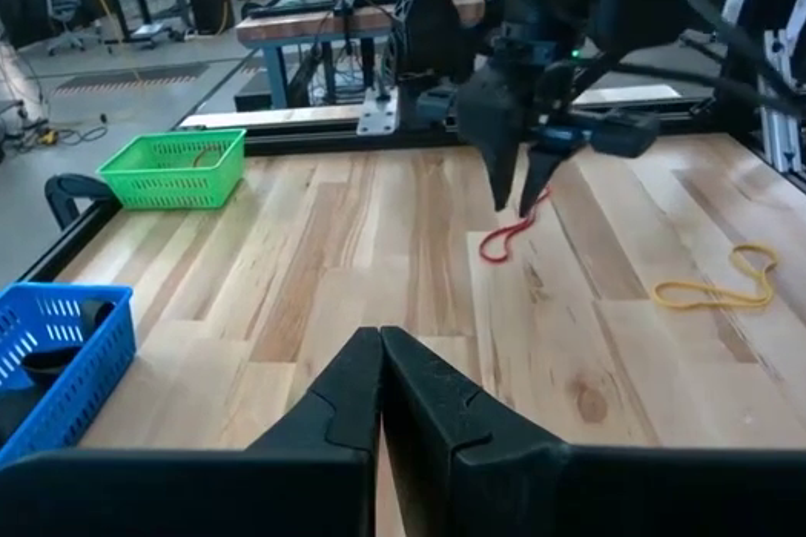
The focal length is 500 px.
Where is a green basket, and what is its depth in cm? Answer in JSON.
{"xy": [178, 171], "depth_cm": 55.0}
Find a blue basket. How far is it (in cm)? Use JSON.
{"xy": [29, 319], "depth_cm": 39.7}
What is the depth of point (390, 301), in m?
0.41
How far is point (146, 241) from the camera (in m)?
0.54
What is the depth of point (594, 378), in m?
0.33
